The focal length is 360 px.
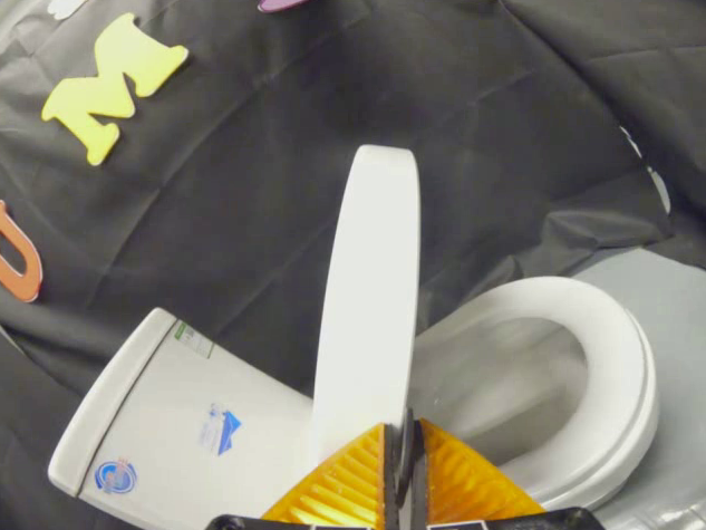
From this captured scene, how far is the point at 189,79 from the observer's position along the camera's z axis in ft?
2.277

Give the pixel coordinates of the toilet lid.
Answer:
(369,290)

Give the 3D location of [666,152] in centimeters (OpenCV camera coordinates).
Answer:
(64.0, -29.2, 49.6)

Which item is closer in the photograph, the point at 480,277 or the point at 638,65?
the point at 638,65

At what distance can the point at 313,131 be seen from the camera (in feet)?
2.665

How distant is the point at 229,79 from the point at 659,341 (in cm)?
119.0

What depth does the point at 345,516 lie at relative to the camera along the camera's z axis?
0.247 feet

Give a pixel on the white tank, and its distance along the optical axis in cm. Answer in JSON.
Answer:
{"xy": [177, 424], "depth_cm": 36.6}

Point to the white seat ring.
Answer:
(612, 368)

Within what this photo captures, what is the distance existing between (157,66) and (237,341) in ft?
3.071

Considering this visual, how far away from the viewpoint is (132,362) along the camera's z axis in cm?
38.8

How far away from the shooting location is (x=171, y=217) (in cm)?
85.3

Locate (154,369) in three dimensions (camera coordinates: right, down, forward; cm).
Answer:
(-27.2, 15.4, 40.9)

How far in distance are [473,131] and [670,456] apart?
948 millimetres

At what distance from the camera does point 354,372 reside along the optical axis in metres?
0.136

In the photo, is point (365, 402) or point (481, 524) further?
point (365, 402)

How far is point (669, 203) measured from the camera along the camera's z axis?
0.740m

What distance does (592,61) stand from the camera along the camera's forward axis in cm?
47.5

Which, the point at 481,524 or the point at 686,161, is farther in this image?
the point at 686,161

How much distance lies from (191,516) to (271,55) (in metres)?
0.982

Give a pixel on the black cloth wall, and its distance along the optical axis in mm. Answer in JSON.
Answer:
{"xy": [456, 100], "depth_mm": 784}
